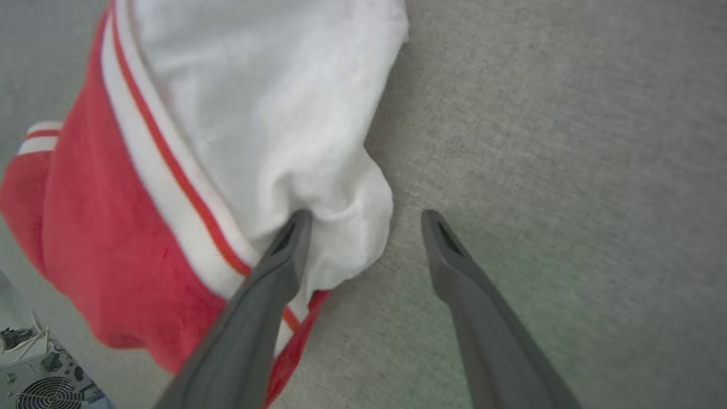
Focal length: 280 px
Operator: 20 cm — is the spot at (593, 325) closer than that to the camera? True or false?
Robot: true
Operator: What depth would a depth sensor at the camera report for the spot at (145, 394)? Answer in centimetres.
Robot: 15.3
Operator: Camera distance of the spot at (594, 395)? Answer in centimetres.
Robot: 9.8
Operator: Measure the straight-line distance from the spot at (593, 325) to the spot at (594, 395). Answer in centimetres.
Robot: 2.6
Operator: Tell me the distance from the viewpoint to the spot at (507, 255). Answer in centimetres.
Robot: 10.8
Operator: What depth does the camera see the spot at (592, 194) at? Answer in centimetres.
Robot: 10.3
